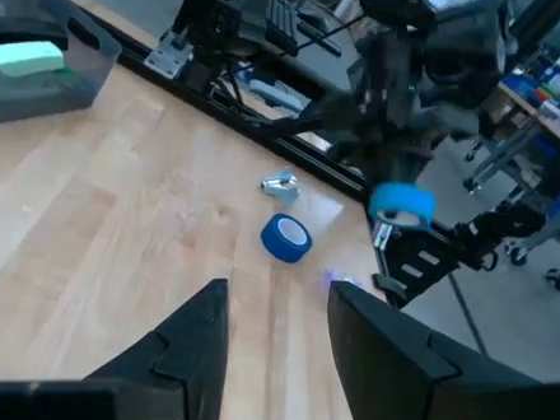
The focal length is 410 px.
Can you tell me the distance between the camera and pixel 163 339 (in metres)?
0.070

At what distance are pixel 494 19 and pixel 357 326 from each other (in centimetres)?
43.0

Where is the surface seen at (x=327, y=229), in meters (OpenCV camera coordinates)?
(0.068, 0.029, 0.616)

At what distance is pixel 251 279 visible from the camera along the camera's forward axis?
444 mm

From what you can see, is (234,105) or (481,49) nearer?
(481,49)

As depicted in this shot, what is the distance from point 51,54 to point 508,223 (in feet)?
2.546

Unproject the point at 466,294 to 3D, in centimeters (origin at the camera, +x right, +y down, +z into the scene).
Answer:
(126.0, 57.8, 292.3)

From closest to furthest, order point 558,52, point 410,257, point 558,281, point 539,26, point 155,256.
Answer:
point 155,256
point 539,26
point 410,257
point 558,281
point 558,52

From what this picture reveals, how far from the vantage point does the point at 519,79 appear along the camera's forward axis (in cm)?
491.9

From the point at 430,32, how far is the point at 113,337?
1.394ft

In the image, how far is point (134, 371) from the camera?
0.059 meters

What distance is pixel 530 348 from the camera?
2881 millimetres

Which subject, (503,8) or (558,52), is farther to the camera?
(558,52)

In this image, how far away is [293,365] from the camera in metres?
0.391

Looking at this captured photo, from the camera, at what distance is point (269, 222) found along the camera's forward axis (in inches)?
20.20

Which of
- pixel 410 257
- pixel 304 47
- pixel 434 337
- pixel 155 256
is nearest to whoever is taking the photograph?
pixel 434 337

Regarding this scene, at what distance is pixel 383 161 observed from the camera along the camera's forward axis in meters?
0.457

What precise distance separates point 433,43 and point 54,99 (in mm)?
407

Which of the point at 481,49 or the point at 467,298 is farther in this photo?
the point at 467,298

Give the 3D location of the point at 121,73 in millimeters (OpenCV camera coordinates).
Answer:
(-236, -204, 595)

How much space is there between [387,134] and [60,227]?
0.332m

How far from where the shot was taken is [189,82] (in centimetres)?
64.4

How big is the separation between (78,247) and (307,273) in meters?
0.273
